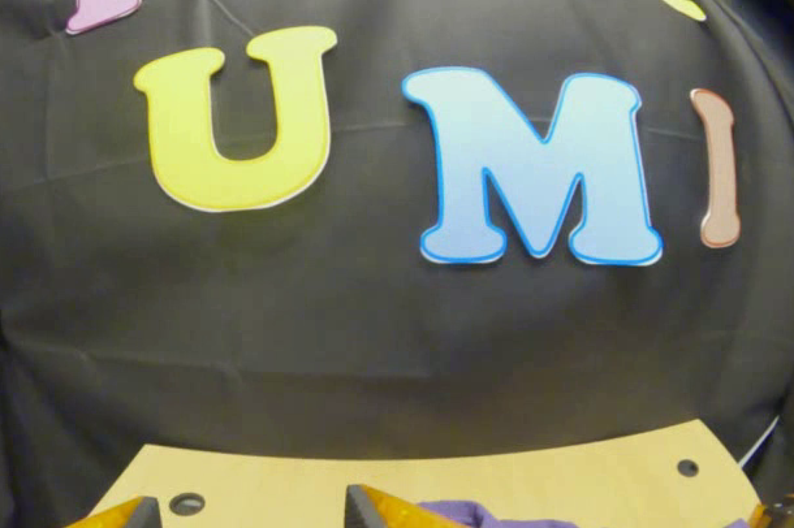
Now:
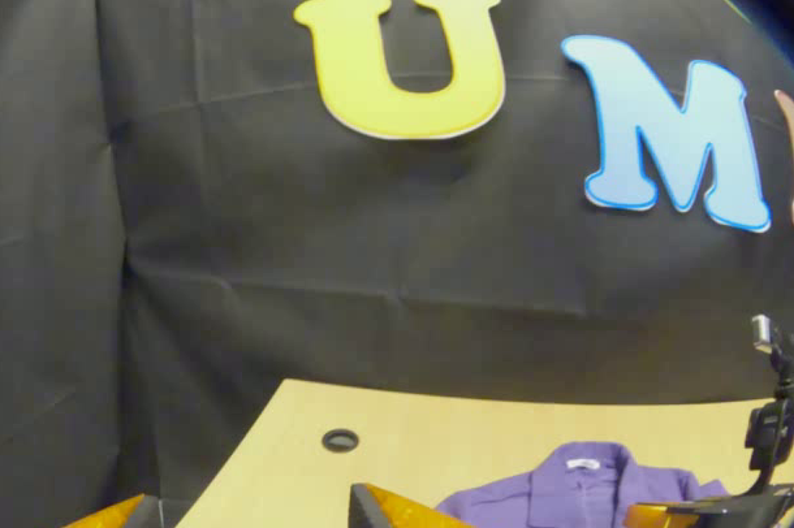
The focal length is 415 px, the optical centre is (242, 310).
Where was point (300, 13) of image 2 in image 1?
[138, 78]
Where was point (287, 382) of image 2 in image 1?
[146, 448]
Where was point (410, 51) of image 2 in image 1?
[240, 112]
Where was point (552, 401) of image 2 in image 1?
[412, 457]
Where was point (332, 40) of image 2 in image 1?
[165, 107]
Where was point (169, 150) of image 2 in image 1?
[27, 224]
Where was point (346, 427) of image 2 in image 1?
[195, 491]
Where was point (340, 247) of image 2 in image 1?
[176, 319]
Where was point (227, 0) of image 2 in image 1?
[81, 64]
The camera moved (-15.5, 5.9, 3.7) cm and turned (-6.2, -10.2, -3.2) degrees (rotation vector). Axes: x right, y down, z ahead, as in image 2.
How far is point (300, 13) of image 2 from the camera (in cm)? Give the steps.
Match in image 1: (138, 78)
Lens distortion: too large to triangulate
Estimated depth ~ 60.1 cm
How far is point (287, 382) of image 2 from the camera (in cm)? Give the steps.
Match in image 1: (146, 448)
Lens distortion: too large to triangulate
Estimated depth ~ 80.3 cm
